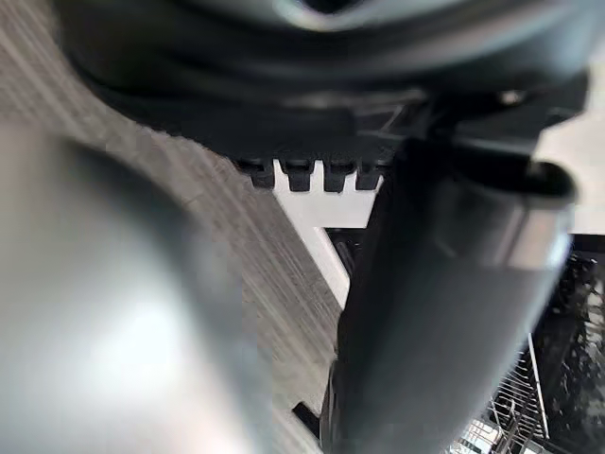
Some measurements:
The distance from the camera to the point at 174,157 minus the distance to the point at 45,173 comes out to 19 inches.
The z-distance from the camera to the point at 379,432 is 2 inches.
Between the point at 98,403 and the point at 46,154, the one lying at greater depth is the point at 46,154.
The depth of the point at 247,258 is 28 inches.
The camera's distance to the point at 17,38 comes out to 18 inches.
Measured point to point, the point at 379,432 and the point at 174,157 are 26 inches apart.
